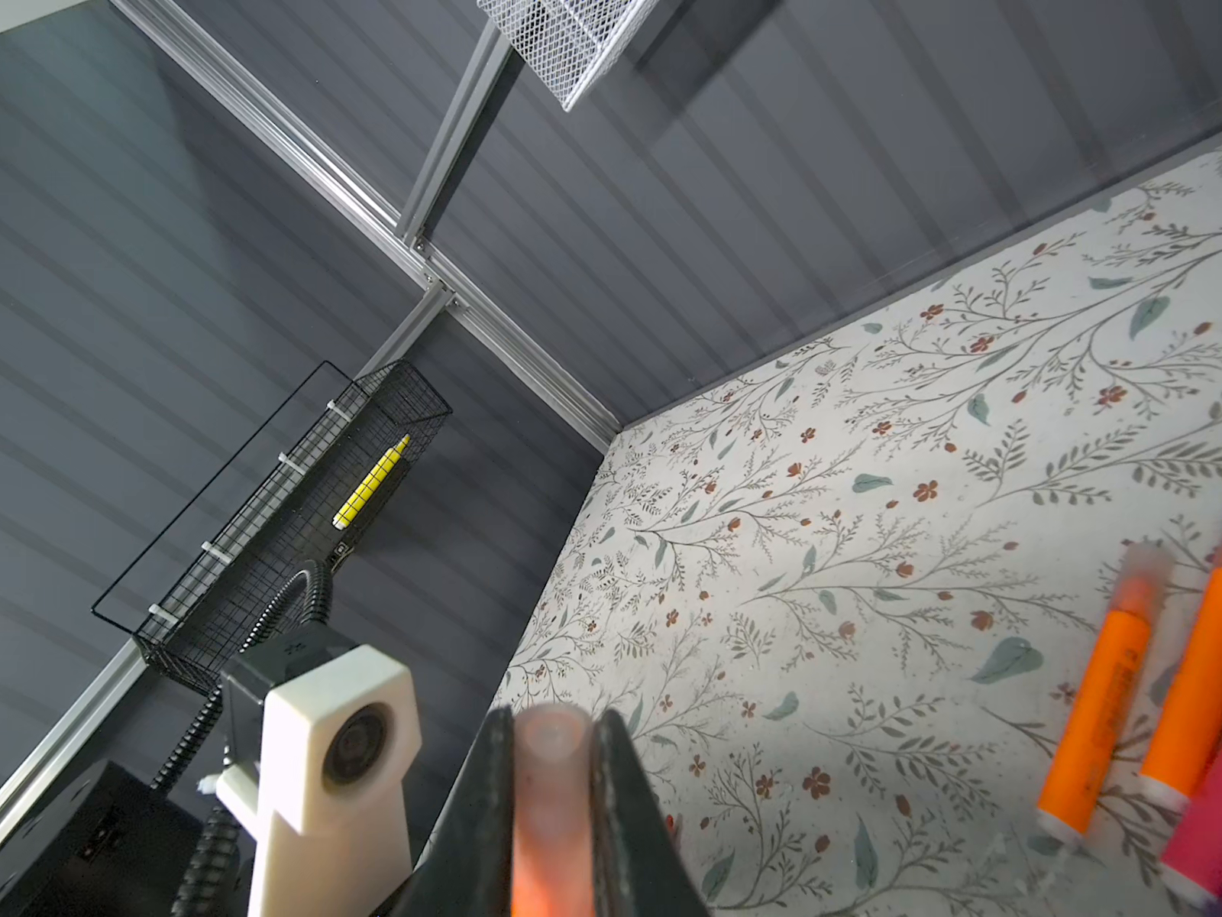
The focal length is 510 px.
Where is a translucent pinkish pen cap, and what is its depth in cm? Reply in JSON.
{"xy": [1145, 571], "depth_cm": 24.1}
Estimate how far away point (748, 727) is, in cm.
36.3
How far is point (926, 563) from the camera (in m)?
0.333
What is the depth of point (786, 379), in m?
0.587
